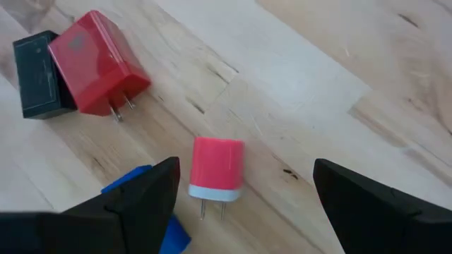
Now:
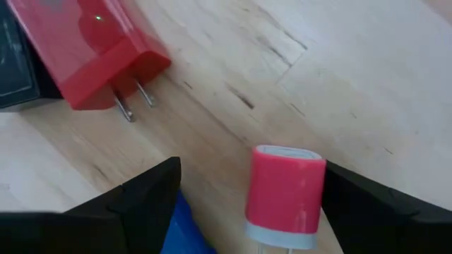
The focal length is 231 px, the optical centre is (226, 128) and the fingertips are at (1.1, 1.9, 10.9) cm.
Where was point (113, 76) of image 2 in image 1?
[108, 90]
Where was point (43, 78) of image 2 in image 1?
[63, 95]
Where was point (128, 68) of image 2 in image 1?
[119, 86]
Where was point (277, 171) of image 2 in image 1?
[210, 147]
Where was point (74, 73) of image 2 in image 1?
[84, 89]
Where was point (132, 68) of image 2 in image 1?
[121, 86]
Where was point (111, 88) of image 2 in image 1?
[108, 99]
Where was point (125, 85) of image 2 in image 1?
[117, 98]
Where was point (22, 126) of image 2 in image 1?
[46, 130]
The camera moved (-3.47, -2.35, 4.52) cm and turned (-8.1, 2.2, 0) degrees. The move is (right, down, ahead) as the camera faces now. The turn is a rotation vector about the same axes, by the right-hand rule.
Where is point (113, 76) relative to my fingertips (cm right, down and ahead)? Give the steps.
Same point in image 1: (108, 90)
Lens distortion: small
With the camera's turn undone = (108, 90) rotated by (8.1, -2.2, 0) degrees = (92, 54)
Parallax in y = 54 − 76 = -22 px
Pixels from centre = 54 − 128 = -74 px
Depth = (focal length × move down − pixels from centre × move ahead) / parallax = (231 × (-2.35) − (-74) × 4.52) / (-22) = (-542.85 − (-334.48)) / (-22) = -208.37 / (-22) = 9.5 cm
Right of the camera = (x − centre x) × depth / focal length = (113 − 226) × 9.5 / 231 = -4.6 cm
Down from the camera = (y − centre y) × depth / focal length = (76 − 128) × 9.5 / 231 = -2.1 cm
From the fingertips = (right, down, depth) − fingertips = (-4.6, -2.1, 9.5) − (1.1, 1.9, 10.9) = (-5.7, -4.0, -1.4) cm
Is that point where the fingertips would close? no
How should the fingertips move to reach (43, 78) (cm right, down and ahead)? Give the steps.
Same point in image 1: (63, 95)
Lens distortion: small
With the camera's turn undone = (63, 95) rotated by (8.1, -2.2, 0) degrees = (44, 59)
Parallax in y = 59 − 78 = -19 px
Pixels from centre = 59 − 128 = -69 px
Depth = (focal length × move down − pixels from centre × move ahead) / parallax = (231 × (-2.35) − (-69) × 4.52) / (-19) = (-542.85 − (-311.88)) / (-19) = -230.97 / (-19) = 12.2 cm
Right of the camera = (x − centre x) × depth / focal length = (43 − 226) × 12.2 / 231 = -9.7 cm
Down from the camera = (y − centre y) × depth / focal length = (78 − 128) × 12.2 / 231 = -2.6 cm
From the fingertips = (right, down, depth) − fingertips = (-9.7, -2.6, 12.2) − (1.1, 1.9, 10.9) = (-10.8, -4.5, 1.3) cm
Is that point where the fingertips would close? no
